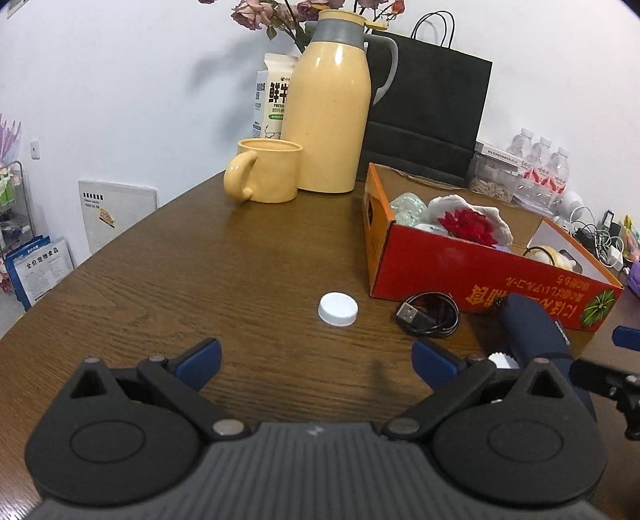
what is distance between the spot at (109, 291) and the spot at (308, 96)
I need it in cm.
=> Roughly 37.8 cm.
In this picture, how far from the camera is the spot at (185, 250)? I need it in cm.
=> Roughly 27.7 cm.
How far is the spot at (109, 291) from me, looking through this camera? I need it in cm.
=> Roughly 20.7 cm.
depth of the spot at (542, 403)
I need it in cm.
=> Roughly 5.6 cm.
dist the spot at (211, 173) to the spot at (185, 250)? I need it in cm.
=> Roughly 57.9 cm.
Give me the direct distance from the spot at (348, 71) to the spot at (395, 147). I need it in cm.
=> Roughly 21.2 cm.
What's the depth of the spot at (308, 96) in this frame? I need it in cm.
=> Roughly 40.3 cm.
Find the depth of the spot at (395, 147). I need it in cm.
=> Roughly 55.8 cm.
